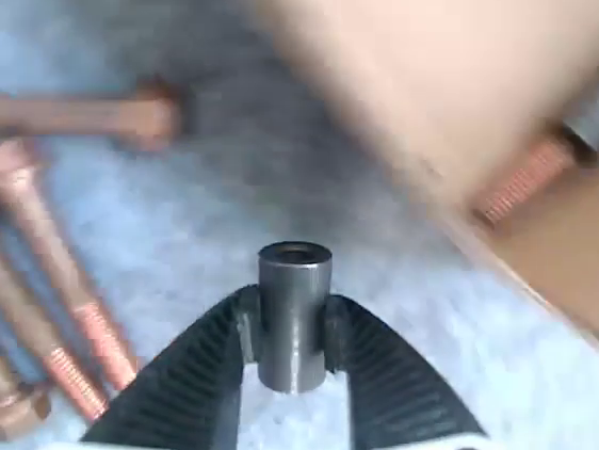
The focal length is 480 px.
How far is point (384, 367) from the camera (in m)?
0.098
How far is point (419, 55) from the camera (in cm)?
13.5
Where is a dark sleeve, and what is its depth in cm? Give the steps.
Pixel: (293, 321)
Edges: (288, 392), (296, 242)
Span in the image = sqrt((296 - 288)^2 + (392 - 242)^2) = 150 px
Real span ≈ 3.7 cm
Depth = focal length * real span / span in the image = 480 * 3.7 / 150 = 11.8 cm
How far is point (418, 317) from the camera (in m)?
0.156
